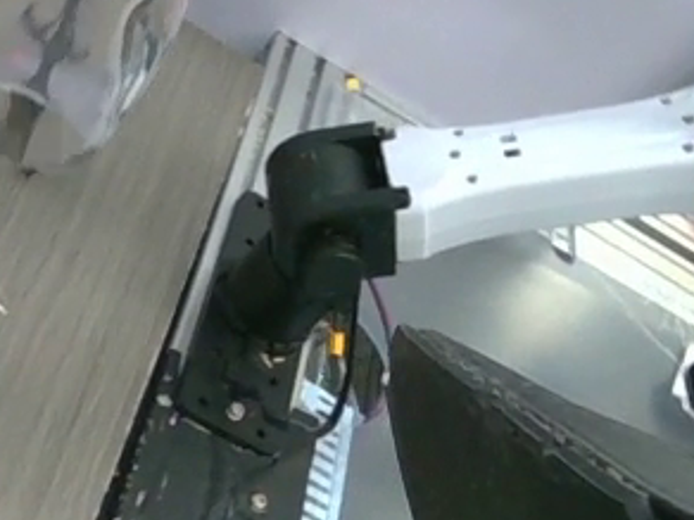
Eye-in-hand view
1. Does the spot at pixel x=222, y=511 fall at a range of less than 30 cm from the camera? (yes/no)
No
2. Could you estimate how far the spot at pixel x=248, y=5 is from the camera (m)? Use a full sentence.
Looking through the camera, the spot at pixel x=248, y=5 is about 0.872 m away.
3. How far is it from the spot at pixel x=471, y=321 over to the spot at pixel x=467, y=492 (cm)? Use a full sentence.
The vector from the spot at pixel x=471, y=321 to the spot at pixel x=467, y=492 has a length of 69.5 cm.
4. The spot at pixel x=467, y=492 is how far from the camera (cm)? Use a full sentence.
The camera is separated from the spot at pixel x=467, y=492 by 12.5 cm.
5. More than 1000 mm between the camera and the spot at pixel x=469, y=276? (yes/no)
No
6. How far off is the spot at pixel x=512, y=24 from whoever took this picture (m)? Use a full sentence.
The z-distance from the camera to the spot at pixel x=512, y=24 is 0.857 m.
